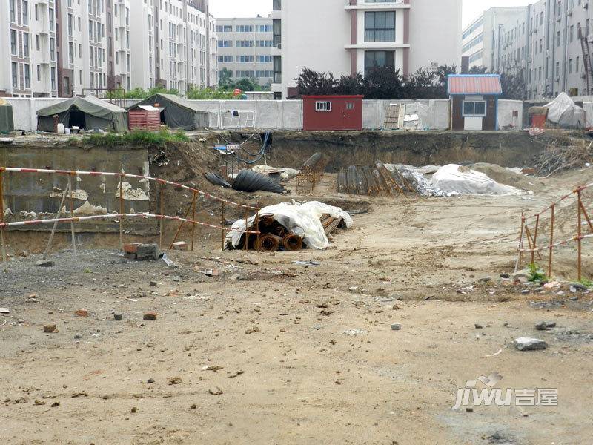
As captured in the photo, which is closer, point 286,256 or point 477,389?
point 477,389

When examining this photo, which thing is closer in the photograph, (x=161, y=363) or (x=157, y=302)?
(x=161, y=363)

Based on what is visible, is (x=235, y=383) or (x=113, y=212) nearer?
(x=235, y=383)

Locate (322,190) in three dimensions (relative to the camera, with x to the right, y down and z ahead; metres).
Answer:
(1.06, -1.34, 31.05)

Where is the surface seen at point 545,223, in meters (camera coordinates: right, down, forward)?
(5.62, 0.03, 16.86)

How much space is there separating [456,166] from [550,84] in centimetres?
4240

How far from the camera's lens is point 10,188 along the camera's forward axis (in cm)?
2755

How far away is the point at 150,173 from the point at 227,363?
868 inches

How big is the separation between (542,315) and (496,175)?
25.2 meters

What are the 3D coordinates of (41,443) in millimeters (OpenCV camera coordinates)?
(-1810, 1563, 5301)

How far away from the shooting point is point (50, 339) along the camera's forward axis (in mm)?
7938

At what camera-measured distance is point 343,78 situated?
49812 millimetres

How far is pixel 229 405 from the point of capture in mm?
5969

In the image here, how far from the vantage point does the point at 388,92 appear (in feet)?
161

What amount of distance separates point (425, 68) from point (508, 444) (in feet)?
170

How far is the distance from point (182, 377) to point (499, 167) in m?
29.2

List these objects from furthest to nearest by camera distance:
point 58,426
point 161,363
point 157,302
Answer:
point 157,302 > point 161,363 > point 58,426

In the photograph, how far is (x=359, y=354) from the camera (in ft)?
24.2

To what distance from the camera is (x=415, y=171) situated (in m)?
33.7

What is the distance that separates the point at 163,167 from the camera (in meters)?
28.6

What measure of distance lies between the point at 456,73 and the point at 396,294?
4590cm

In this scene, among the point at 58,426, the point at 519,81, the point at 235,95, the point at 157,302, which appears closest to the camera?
the point at 58,426

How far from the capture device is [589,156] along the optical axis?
3562 centimetres
